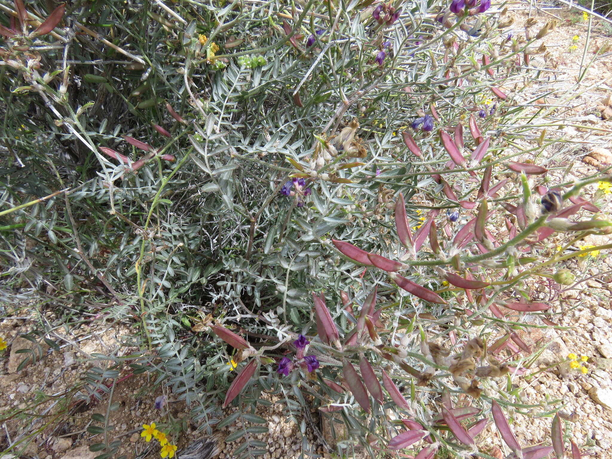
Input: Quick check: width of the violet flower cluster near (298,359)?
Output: 2.4 cm
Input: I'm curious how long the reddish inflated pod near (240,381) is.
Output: 2.8 cm
